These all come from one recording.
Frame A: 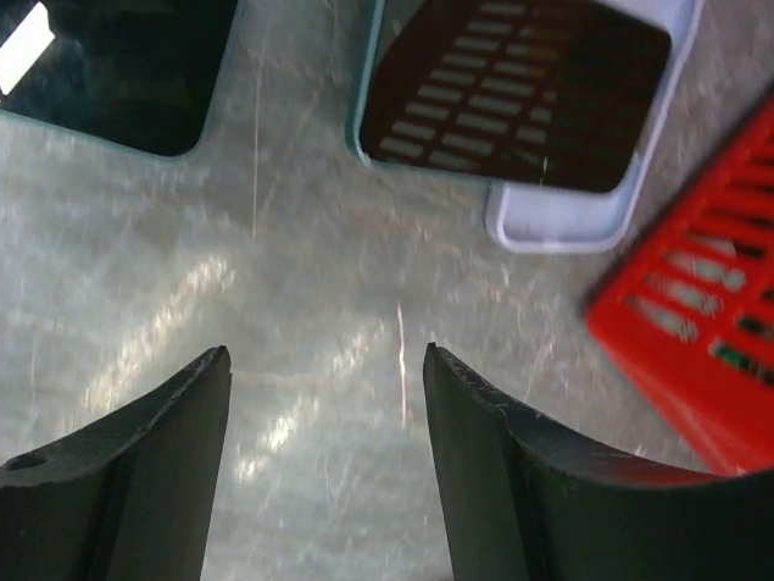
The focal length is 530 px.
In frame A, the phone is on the left.
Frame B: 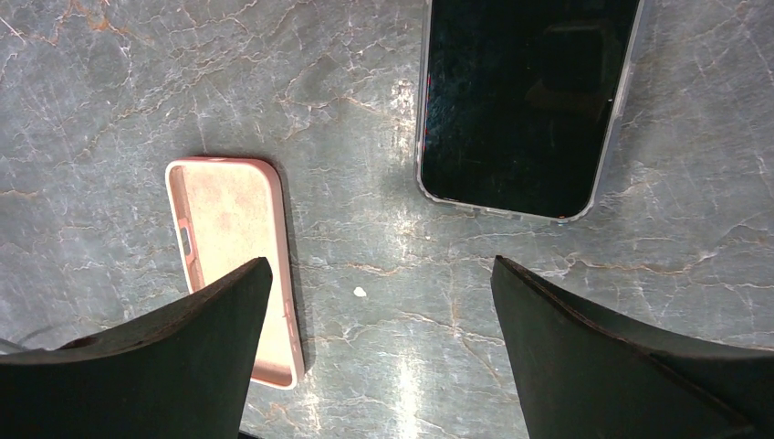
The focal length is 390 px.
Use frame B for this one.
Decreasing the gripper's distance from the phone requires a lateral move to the right.
